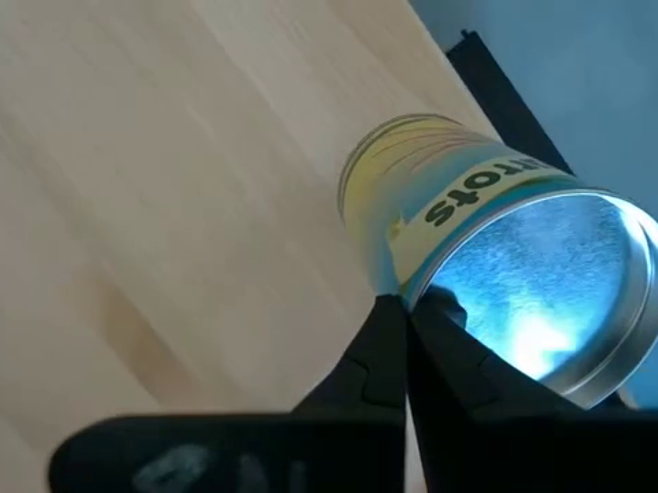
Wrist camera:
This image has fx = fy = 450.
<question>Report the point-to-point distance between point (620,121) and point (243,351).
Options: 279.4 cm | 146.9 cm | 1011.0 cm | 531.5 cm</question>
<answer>146.9 cm</answer>
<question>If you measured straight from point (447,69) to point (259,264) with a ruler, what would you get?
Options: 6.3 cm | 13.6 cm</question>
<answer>13.6 cm</answer>
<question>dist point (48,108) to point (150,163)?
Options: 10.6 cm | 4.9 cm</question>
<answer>4.9 cm</answer>
